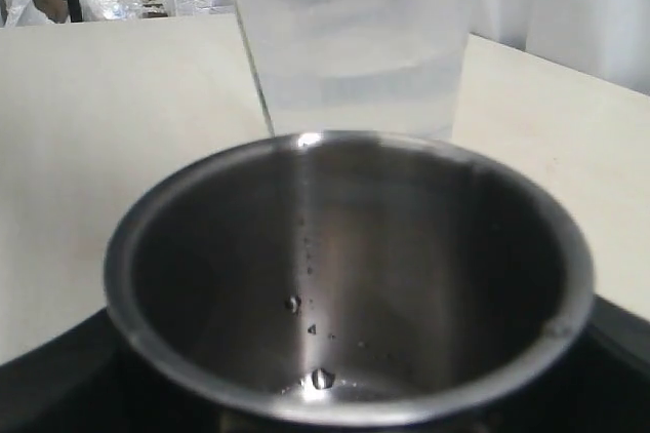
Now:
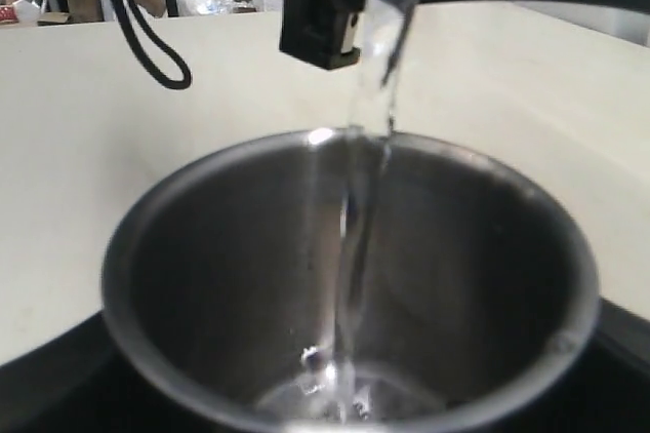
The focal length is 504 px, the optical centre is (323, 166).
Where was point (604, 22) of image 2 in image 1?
[488, 29]
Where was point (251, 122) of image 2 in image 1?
[138, 132]
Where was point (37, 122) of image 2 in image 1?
out of view
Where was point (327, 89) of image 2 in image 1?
[222, 97]
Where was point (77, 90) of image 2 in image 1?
out of view
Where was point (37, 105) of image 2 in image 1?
out of view
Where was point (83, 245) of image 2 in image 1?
out of view
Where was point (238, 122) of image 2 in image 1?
[124, 133]
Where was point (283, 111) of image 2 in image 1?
[174, 120]
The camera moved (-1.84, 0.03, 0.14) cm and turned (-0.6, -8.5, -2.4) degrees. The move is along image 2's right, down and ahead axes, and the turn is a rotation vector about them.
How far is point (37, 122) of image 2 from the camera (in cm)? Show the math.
In image 1: out of view, so can't triangulate
Estimated depth ≈ 30.6 cm
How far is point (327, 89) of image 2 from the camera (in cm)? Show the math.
In image 1: (222, 97)
Lens distortion: small
With the camera's turn undone = (222, 97) rotated by (0.6, 8.5, 2.4) degrees = (301, 90)
Disparity in x = 301 - 327 = -26 px
Pixels from centre = 301 - 323 = -22 px
Depth = (focal length · move right - pixels from centre · move ahead) / disparity = (504 · (-1.84) - (-22) · 0.14) / (-26) = (-927.36 - (-3.08)) / (-26) = -924.28 / (-26) = 35.5 cm
